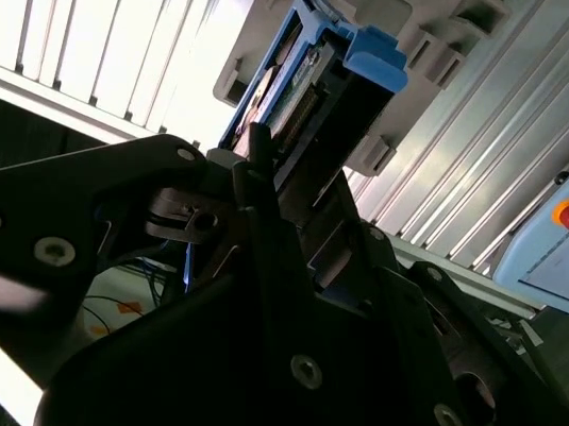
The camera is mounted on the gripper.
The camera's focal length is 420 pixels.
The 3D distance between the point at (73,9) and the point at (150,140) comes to 14.8 inches.
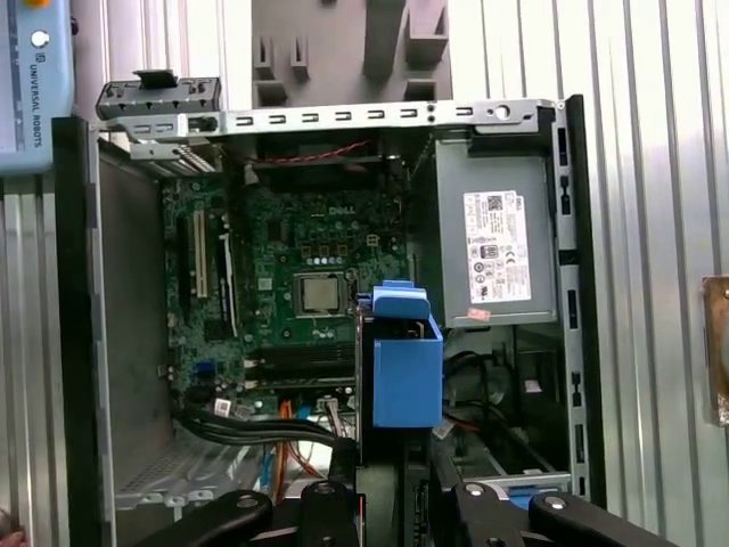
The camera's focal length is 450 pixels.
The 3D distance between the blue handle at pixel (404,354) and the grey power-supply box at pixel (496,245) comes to 8.2 inches.
